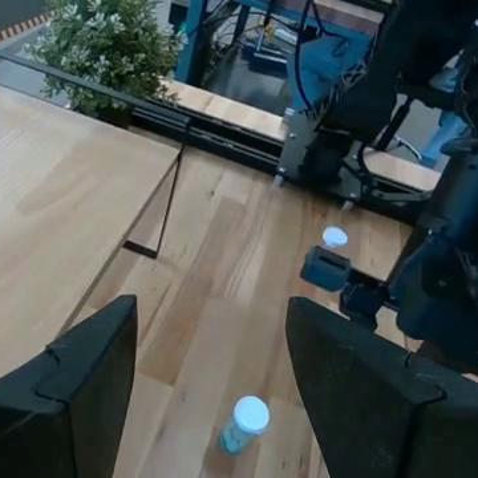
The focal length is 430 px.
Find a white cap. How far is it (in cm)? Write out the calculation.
Position in the image: (250, 409)
Endpoints: (251, 396), (251, 433)
Size in the image = 433 - 396 = 37 px
True size ≈ 2.7 cm
Depth = focal length × true size / size in the image = 430 × 2.7 / 37 = 31.4 cm
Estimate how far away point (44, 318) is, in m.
0.254
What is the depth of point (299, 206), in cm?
61.1
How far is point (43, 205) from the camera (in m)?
0.315
